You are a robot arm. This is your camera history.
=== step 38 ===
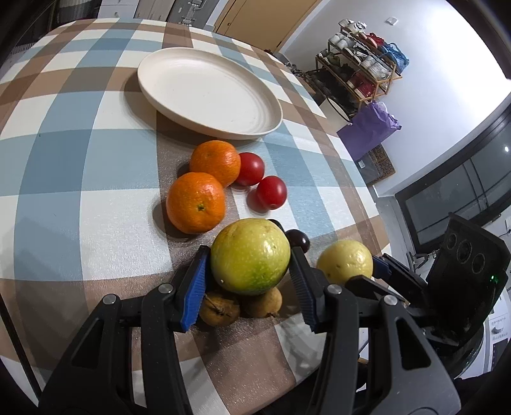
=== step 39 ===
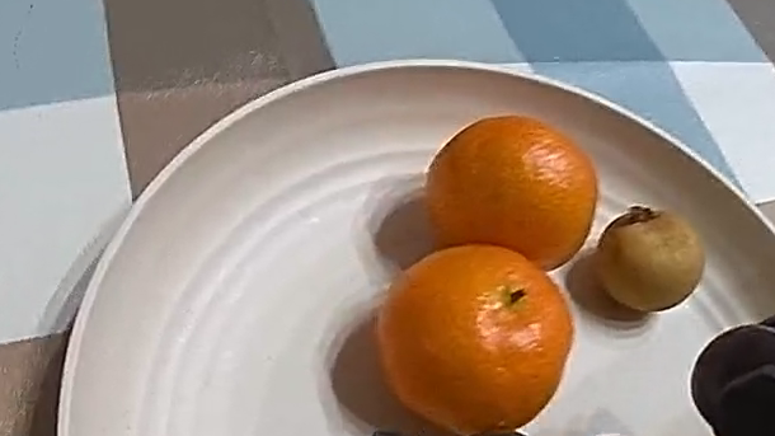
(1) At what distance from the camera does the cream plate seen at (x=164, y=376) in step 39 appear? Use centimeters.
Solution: Roughly 14.4 centimetres from the viewpoint.
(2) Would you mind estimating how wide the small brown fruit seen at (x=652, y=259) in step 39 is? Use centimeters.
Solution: 2.9 centimetres wide.
